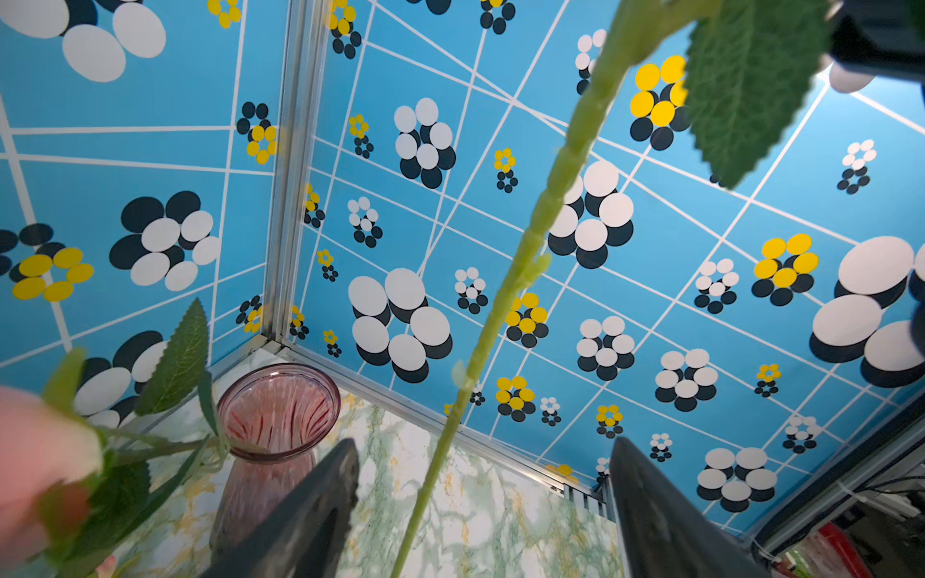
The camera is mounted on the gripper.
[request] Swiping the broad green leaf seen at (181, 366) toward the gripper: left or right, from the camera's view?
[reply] Right.
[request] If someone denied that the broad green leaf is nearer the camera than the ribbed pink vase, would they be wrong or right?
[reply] Wrong.
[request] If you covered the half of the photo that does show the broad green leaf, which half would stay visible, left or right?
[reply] Right.
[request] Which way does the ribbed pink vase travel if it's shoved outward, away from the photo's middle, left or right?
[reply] Left.
